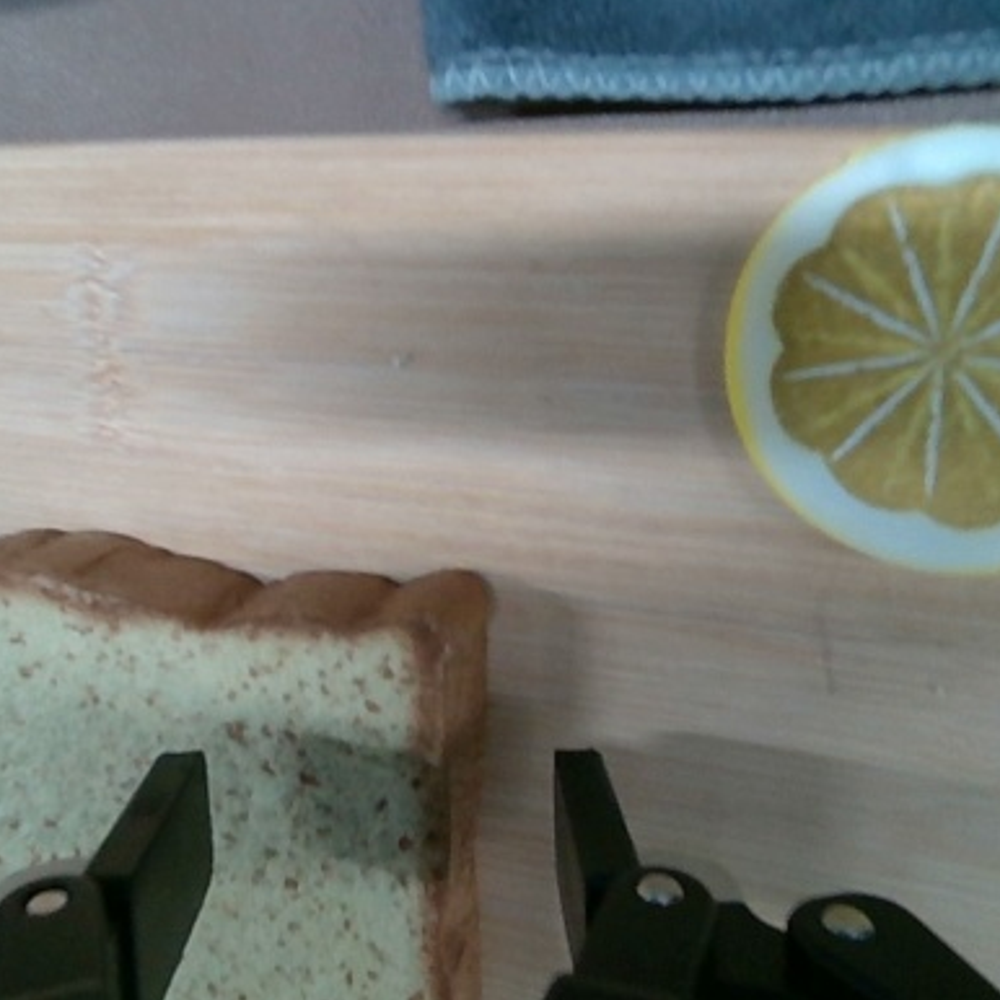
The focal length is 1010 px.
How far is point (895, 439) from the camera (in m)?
0.14
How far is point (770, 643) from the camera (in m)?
0.15
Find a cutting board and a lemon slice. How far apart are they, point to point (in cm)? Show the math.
Cutting board: pixel (402, 358), depth: about 16.0 cm
Lemon slice: pixel (977, 319), depth: about 12.8 cm
Offset across the image: about 7.5 cm
Depth offset = 16.0 - 12.8 = 3.2 cm
Straight-line distance = sqrt(offset across the image^2 + depth offset^2) = sqrt(7.5^2 + 3.2^2) = 8.2 cm
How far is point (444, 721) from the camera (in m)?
0.15
